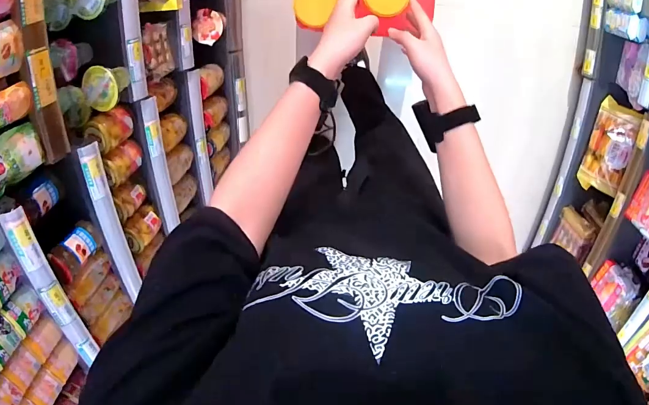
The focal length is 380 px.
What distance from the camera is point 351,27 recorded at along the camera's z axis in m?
0.392

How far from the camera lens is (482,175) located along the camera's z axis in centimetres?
38.9

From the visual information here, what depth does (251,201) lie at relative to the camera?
34.7 centimetres

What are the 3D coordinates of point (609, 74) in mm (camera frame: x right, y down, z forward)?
(996, -404, 964)

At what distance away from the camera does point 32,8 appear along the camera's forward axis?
13.44 inches

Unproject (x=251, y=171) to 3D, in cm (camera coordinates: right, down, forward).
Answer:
(-6.9, -2.9, 35.1)

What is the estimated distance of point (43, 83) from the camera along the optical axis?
1.326ft

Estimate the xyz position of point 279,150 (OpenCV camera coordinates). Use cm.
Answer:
(-4.4, -5.1, 36.0)

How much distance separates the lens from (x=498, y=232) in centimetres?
37.2

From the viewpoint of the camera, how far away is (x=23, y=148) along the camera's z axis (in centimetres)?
40.3

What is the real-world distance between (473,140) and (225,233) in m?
0.285

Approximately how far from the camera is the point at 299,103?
14.52 inches

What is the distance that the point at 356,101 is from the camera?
1151 mm
